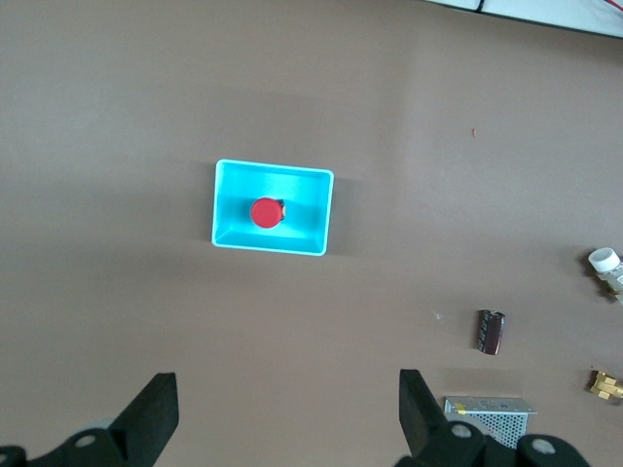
Next, the distance between the button at pixel 265,213 and the spot at 320,135.
1: 26 cm 2: 78 cm 3: 15 cm 4: 45 cm
3
Along the viewing direction, how far away is the button at pixel 265,213?
1: 46 cm 2: 21 cm
1
At what distance from the camera does the spot at 502,109 appear?
1: 110 cm 2: 53 cm
2
